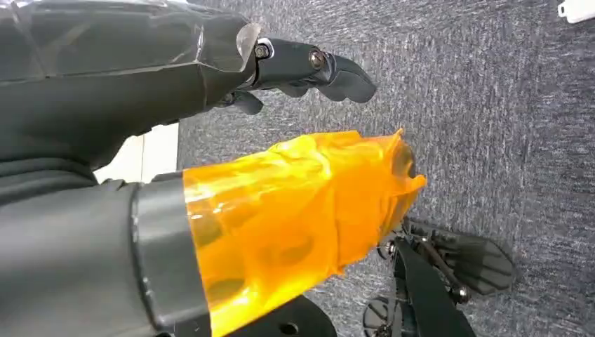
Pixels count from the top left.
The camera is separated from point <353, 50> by 0.58 metres.
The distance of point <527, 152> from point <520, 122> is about 0.04 metres.
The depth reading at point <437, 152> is 0.49 metres.
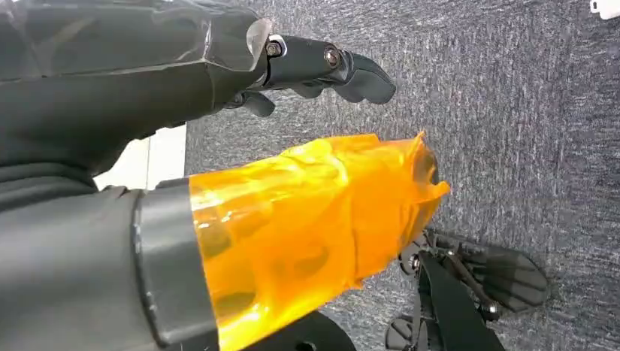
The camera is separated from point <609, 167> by 0.37 metres.
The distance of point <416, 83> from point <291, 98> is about 0.29 metres.
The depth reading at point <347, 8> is 0.61 metres.
